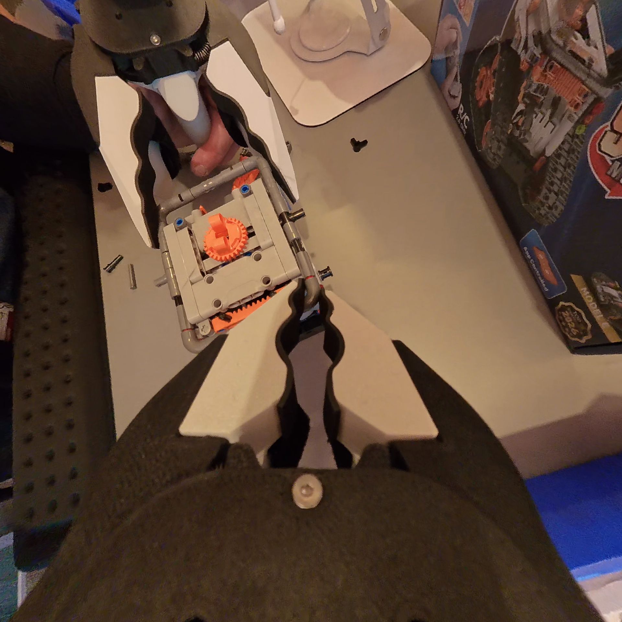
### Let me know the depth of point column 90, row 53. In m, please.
0.157 m

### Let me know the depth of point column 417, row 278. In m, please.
0.236 m

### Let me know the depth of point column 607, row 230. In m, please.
0.145 m

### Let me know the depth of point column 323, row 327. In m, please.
0.168 m

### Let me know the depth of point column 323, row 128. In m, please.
0.293 m

